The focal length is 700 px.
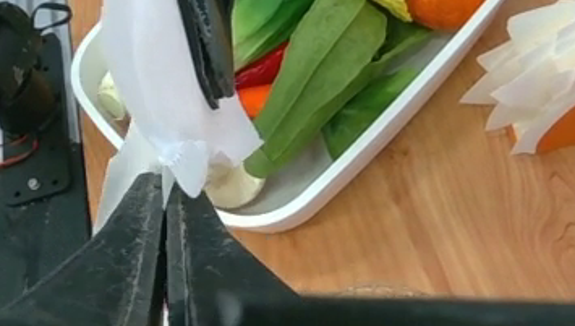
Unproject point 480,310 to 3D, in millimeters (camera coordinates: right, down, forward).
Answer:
(9, 7, 37)

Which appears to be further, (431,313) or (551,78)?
(551,78)

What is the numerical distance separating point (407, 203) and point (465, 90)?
4.49 inches

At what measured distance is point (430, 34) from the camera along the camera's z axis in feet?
2.03

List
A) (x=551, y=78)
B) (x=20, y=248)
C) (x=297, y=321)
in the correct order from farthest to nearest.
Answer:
(x=20, y=248) → (x=551, y=78) → (x=297, y=321)

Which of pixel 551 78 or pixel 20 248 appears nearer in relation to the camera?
pixel 551 78

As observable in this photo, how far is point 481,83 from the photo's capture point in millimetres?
568

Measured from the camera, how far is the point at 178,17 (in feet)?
0.56

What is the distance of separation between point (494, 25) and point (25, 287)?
47.5cm

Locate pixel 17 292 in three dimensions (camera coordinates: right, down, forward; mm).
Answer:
(-240, 116, 598)

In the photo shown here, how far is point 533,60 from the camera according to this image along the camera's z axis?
0.50m

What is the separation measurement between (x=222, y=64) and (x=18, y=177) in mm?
535

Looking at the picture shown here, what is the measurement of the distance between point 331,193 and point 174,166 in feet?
1.33

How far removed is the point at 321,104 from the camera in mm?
546

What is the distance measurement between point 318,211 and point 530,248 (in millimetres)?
157

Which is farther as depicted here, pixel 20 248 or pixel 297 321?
pixel 20 248

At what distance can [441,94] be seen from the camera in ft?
2.03

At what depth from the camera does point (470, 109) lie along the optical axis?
60.7cm

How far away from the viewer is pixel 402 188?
23.06 inches

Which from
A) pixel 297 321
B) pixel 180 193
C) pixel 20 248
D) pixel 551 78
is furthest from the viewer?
pixel 20 248

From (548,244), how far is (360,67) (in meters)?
0.19

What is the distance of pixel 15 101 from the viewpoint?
61.5cm

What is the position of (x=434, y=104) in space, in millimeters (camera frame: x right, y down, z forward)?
(121, -51, 615)
